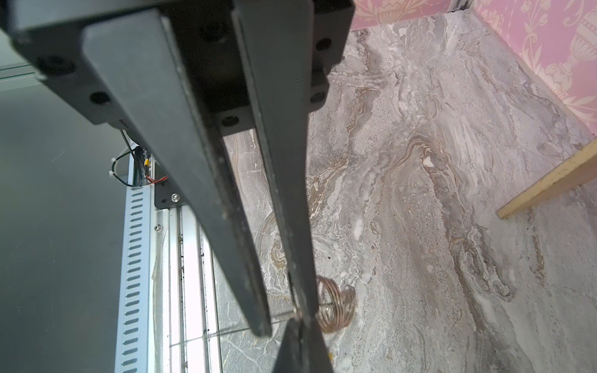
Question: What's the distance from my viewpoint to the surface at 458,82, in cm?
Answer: The depth is 58.0 centimeters.

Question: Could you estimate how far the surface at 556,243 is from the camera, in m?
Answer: It's roughly 0.420 meters from the lens.

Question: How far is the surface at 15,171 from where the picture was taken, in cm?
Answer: The camera is 49.6 centimeters from the surface at 15,171.

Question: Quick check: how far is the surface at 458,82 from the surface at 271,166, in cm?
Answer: Looks like 64.9 centimeters.

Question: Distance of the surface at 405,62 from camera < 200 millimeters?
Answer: no

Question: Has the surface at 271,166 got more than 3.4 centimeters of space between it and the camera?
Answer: yes

